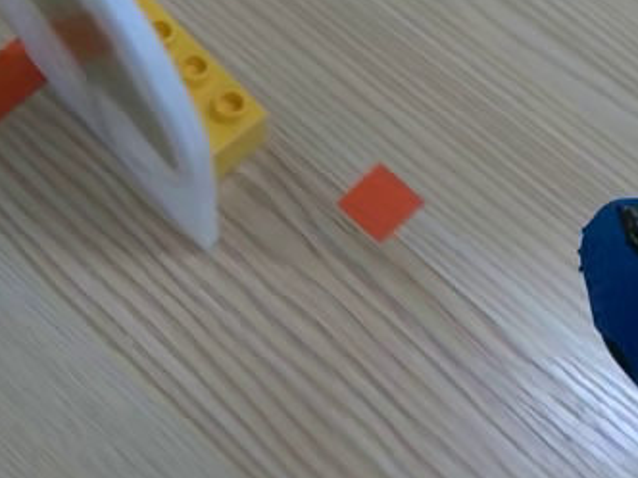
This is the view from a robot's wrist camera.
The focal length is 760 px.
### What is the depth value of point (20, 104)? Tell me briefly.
23.9 centimetres or so.

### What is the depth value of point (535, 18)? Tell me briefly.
25.4 centimetres or so.

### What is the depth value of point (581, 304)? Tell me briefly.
22.3 centimetres or so.

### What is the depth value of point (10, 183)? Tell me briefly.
23.1 centimetres or so.

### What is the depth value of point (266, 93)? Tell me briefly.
24.2 centimetres or so.

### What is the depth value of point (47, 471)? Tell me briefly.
20.6 centimetres or so.

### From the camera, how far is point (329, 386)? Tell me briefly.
Looks like 21.5 centimetres.

